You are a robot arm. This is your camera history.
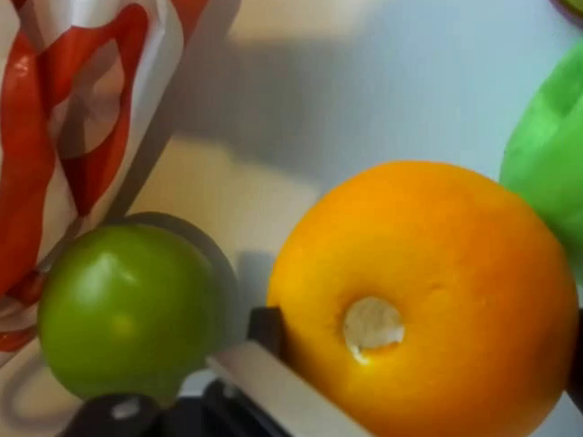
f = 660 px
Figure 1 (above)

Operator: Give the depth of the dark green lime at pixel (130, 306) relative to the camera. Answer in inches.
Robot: Around 8.6 inches.
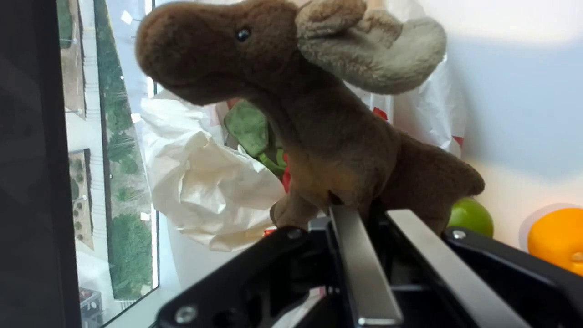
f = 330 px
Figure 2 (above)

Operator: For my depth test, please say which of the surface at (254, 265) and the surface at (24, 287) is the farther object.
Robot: The surface at (24, 287).
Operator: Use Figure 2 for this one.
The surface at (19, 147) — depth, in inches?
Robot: Around 33.6 inches.
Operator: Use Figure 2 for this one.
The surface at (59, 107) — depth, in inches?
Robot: Around 35.4 inches.
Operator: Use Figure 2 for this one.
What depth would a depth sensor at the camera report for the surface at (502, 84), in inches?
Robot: Around 14.2 inches.
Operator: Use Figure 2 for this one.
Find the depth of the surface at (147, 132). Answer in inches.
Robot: Around 15.7 inches.
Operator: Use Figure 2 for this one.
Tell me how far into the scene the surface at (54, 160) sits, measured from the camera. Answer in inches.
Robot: Around 35.9 inches.
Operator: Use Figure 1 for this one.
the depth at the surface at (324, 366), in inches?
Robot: Around 5.5 inches.
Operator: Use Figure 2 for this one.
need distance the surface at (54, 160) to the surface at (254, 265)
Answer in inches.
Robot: Around 40.8 inches.
